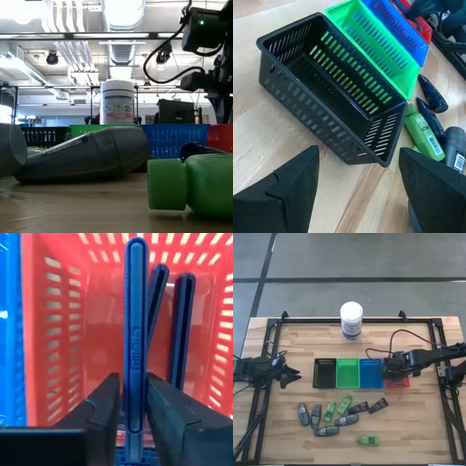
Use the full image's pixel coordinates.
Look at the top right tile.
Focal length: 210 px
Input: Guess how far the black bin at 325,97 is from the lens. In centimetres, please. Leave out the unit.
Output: 27.1
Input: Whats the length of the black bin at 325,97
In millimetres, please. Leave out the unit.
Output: 160
